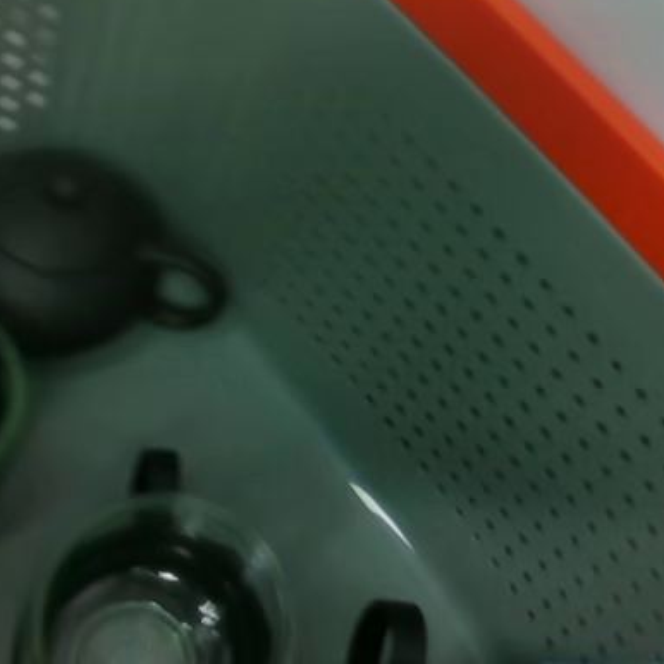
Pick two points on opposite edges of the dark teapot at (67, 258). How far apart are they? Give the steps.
Actual span ≈ 7.1 cm
Edge pixels: (60, 150), (74, 349)
Apparent span = √((74 - 60)² + (349 - 150)²) = 199 px
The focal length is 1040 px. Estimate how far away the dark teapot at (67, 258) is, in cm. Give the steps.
Distance from the camera = focal length × actual span / apparent span = 1040 × 7.1 / 199 = 37.1 cm
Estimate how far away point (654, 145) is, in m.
0.267
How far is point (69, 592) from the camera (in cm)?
32.2
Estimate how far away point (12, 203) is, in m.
0.355
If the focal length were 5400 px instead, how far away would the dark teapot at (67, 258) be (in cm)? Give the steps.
Distance from the camera = focal length × actual span / apparent span = 5400 × 7.1 / 199 = 192.7 cm
